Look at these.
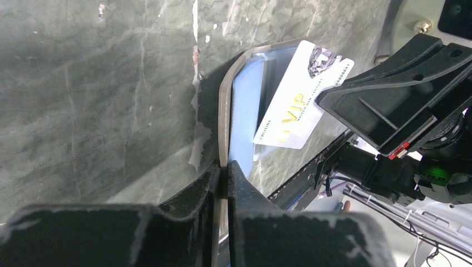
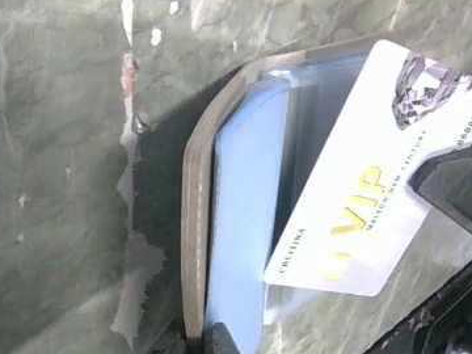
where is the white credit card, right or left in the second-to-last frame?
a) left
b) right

b) right

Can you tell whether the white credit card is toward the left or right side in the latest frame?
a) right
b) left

a) right

